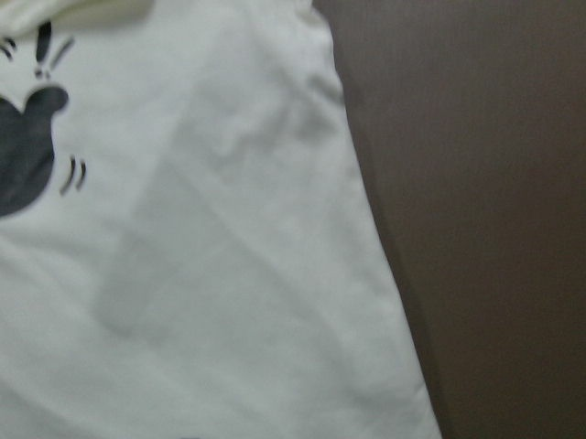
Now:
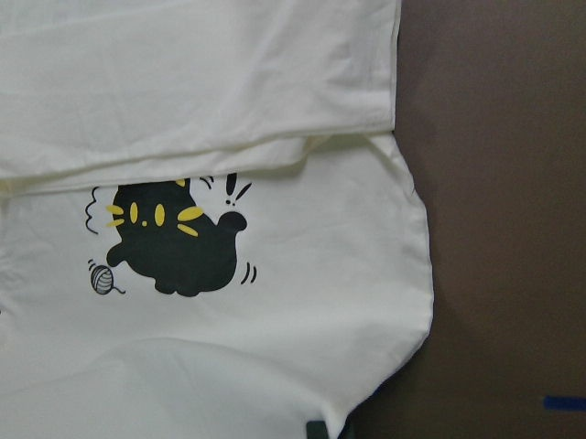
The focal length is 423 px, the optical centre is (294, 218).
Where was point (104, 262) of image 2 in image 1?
out of view
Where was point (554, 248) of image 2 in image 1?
out of view
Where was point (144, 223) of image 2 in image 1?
out of view
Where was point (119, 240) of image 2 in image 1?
out of view
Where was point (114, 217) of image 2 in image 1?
out of view
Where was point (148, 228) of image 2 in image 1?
out of view
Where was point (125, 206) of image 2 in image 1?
out of view
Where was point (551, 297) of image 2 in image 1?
out of view
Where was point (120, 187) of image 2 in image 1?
out of view
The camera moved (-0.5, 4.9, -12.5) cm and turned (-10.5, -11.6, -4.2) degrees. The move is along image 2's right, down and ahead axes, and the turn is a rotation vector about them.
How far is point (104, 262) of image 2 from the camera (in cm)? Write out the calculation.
In image 1: out of view, so can't triangulate
Depth by eye ≈ 42.4 cm
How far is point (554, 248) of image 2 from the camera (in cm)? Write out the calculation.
In image 1: out of view, so can't triangulate
Depth by eye ≈ 29.7 cm
